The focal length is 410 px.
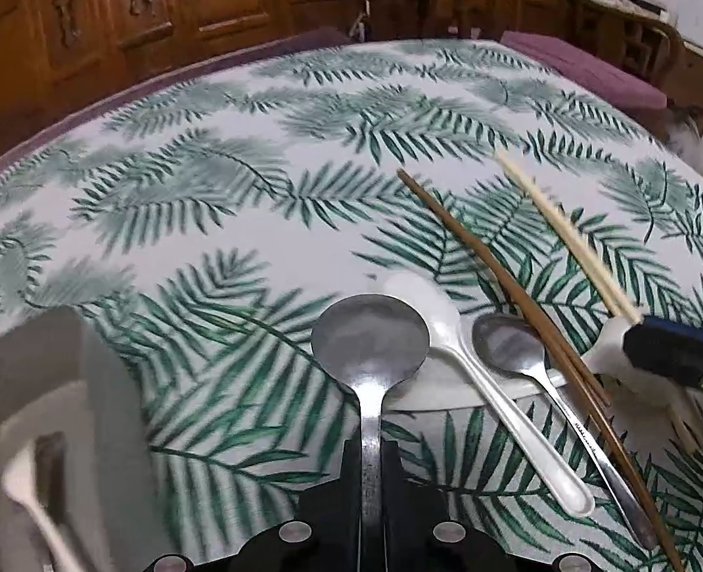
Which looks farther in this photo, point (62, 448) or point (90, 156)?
point (90, 156)

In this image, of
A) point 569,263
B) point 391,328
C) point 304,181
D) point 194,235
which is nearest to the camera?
point 391,328

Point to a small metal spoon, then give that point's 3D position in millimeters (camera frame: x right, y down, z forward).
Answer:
(511, 340), at (79, 25, 188)

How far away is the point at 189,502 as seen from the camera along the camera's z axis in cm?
14.4

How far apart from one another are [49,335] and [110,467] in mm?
85

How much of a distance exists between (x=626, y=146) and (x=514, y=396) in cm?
34.8

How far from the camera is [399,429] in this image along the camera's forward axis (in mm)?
162

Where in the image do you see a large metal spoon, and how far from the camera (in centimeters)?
[371, 340], 14.5 centimeters

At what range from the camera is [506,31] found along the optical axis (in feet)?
3.60

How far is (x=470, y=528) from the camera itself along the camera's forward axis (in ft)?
0.23

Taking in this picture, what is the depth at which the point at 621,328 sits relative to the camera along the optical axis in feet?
0.55

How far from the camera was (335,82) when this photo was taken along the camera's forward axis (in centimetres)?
43.2

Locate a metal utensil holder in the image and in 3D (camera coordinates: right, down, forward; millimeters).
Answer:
(38, 465), at (-168, 84, 150)

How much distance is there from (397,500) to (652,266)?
251mm

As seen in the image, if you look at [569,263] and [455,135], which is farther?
[455,135]

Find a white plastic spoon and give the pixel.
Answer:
(478, 379)

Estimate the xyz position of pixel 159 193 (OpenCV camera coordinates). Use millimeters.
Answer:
(-156, -80, 299)

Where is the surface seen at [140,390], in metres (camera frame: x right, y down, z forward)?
(-0.108, 0.049, 0.181)

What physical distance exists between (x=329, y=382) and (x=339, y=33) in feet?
3.64

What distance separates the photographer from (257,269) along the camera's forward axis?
0.23 metres

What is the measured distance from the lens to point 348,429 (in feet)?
0.54
